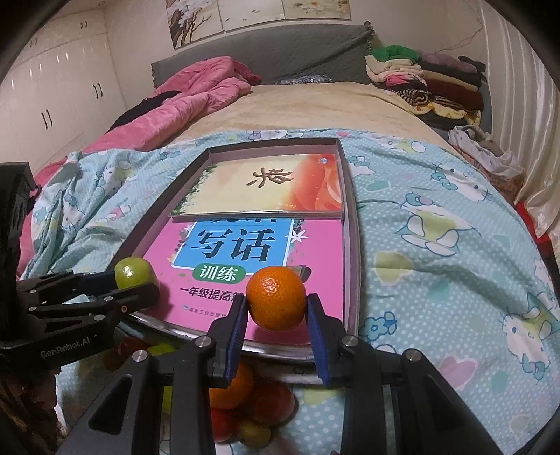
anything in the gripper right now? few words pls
a round orange fruit
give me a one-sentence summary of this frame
A dark robotic gripper works over a bed with a patterned light blue cover, with round fruit below it and a shallow tray of printed books or covers behind.
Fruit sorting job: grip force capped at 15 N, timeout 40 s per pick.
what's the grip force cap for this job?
The grip force is capped at 15 N.
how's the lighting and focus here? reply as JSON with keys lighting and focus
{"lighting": "bright and even", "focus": "mostly sharp"}
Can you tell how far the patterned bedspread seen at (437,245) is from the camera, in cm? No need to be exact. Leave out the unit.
15
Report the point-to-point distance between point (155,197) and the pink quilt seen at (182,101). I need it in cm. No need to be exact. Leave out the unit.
64
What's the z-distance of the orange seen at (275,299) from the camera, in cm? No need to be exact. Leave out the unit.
10
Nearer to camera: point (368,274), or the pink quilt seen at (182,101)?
point (368,274)
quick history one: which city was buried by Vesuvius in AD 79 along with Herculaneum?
Pompeii was buried by the eruption of Vesuvius in AD 79.
